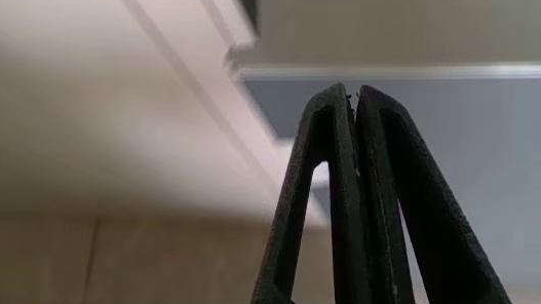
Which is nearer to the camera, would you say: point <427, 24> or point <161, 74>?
point <427, 24>
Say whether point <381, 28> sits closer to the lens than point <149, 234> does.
yes
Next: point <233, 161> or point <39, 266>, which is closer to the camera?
point <233, 161>
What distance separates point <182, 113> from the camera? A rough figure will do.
640 mm
